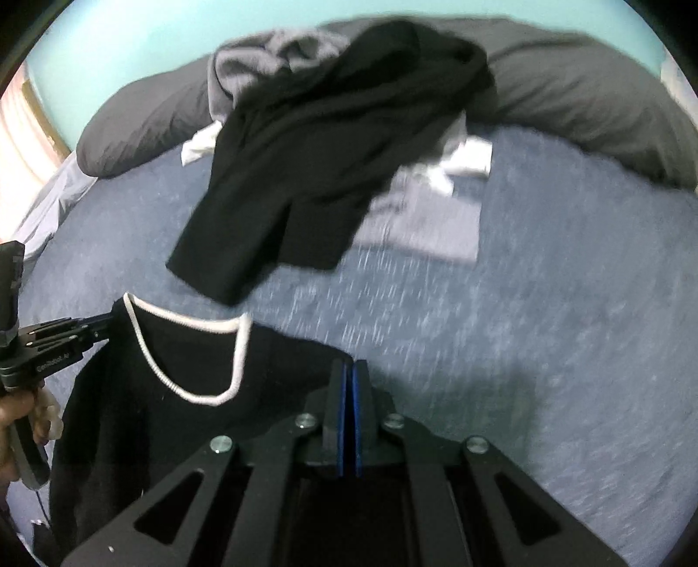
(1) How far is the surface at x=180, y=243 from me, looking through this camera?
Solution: about 0.238m
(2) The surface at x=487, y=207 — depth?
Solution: about 0.241m
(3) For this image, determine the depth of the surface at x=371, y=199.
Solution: about 0.239m
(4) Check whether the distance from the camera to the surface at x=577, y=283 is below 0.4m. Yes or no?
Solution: yes
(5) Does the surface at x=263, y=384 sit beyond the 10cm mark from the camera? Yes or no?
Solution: yes
